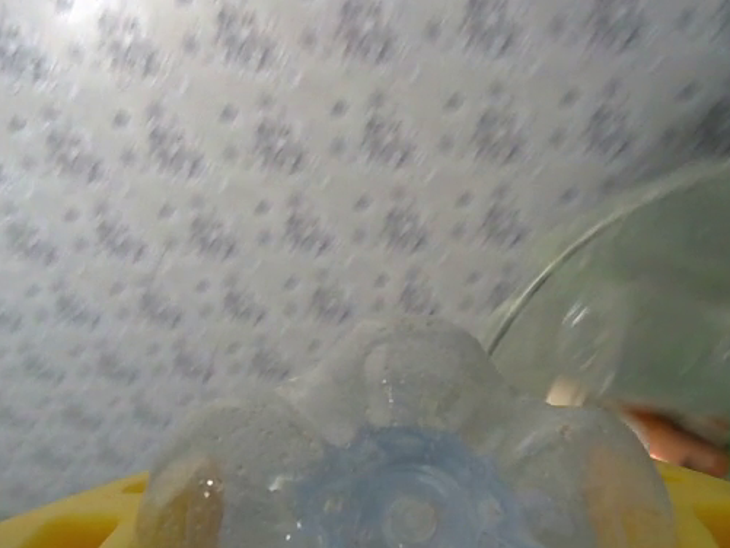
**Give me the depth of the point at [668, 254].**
11.2 inches

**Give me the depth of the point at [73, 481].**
31.9 inches

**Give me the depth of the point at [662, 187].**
10.8 inches

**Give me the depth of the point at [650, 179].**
18.0 inches

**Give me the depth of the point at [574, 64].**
15.8 inches

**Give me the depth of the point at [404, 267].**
20.9 inches

